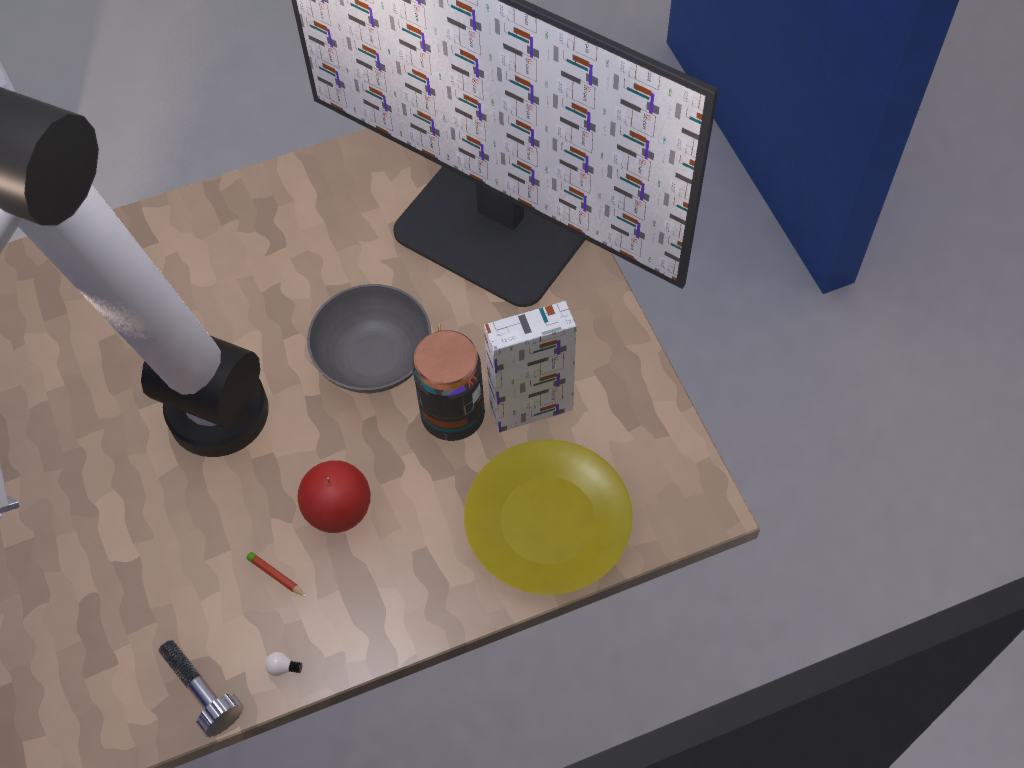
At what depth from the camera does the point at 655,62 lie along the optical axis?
49.85 inches

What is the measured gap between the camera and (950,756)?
2.211m

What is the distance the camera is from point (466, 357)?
1439 mm

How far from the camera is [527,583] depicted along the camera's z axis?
1.436 metres

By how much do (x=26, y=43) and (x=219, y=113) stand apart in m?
0.525

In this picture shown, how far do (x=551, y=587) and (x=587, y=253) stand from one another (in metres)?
0.458

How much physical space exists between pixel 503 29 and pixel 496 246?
366 millimetres

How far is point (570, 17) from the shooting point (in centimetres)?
306.0

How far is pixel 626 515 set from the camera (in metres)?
1.472

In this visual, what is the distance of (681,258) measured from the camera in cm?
149.0

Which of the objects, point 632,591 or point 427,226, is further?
point 632,591

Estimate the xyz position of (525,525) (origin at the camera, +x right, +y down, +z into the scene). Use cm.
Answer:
(1.5, 16.0, 148.3)

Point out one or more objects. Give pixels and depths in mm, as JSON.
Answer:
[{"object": "pencil", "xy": [274, 573], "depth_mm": 1455}, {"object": "bowl", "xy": [367, 337], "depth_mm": 1610}]

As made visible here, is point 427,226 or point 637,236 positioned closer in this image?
point 637,236

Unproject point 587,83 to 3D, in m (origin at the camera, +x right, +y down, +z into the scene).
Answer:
(0.077, -0.308, 1.343)

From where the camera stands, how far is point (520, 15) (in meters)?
1.320

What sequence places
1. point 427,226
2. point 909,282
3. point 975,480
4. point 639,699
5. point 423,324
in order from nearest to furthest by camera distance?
point 423,324
point 427,226
point 639,699
point 975,480
point 909,282

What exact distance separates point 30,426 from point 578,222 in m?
0.697
